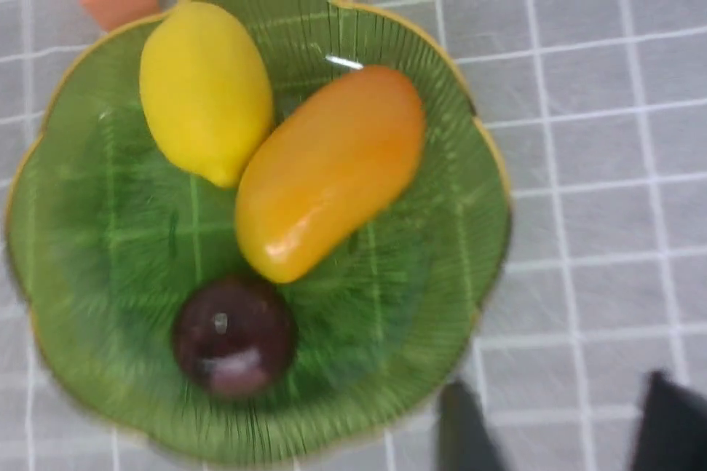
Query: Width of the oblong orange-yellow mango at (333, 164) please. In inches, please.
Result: Roughly 2.4 inches.
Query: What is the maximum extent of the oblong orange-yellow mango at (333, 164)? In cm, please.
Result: Roughly 11.1 centimeters.
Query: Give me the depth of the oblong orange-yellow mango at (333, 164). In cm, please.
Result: Roughly 29.7 centimeters.
